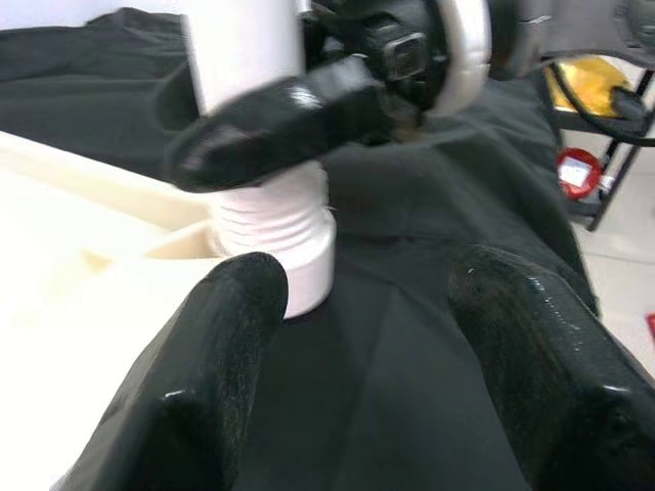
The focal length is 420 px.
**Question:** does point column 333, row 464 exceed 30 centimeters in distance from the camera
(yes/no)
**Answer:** no

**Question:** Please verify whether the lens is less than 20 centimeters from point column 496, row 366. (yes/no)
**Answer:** yes

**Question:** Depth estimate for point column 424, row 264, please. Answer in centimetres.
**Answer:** 23.1 centimeters from the camera.

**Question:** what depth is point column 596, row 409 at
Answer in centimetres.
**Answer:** I'd say 5.5 centimeters.

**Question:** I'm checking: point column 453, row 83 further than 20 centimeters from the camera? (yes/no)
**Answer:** no

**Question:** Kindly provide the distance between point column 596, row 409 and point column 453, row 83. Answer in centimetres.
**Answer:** It comes to 10.9 centimeters.

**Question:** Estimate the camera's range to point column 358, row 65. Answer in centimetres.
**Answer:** Maybe 11.9 centimeters.

